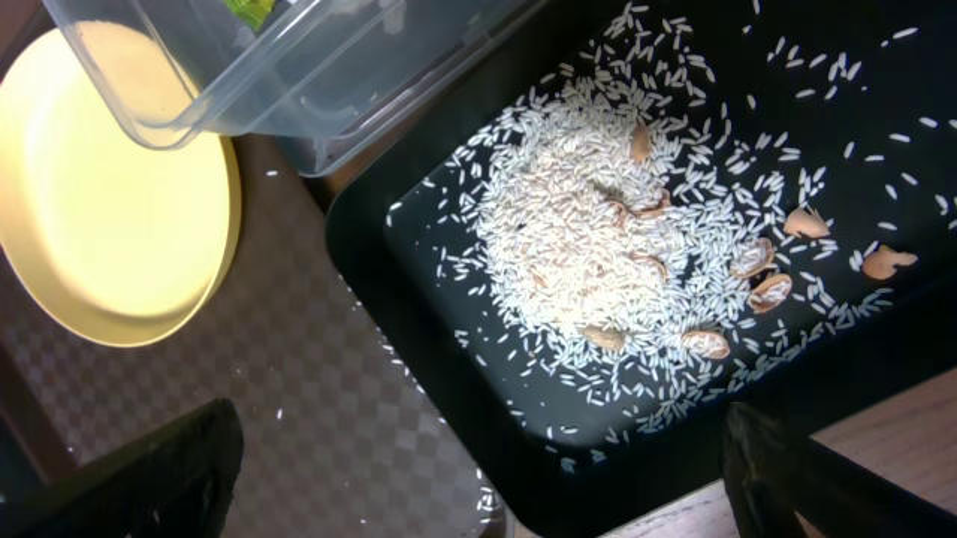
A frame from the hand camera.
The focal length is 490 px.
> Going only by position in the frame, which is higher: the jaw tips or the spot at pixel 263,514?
the jaw tips
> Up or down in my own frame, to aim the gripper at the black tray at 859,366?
down
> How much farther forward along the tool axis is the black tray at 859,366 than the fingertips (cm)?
8.3 centimetres
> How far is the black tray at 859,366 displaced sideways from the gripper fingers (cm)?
14.9 centimetres right
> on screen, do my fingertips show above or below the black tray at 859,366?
below
